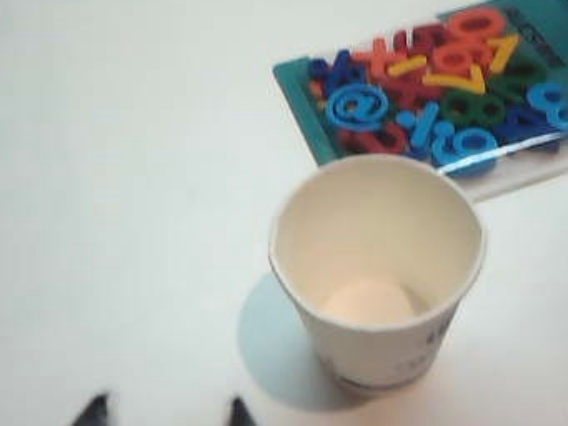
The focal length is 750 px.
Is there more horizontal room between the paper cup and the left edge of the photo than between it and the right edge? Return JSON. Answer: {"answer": "yes"}
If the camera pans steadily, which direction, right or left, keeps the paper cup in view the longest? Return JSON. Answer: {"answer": "right"}
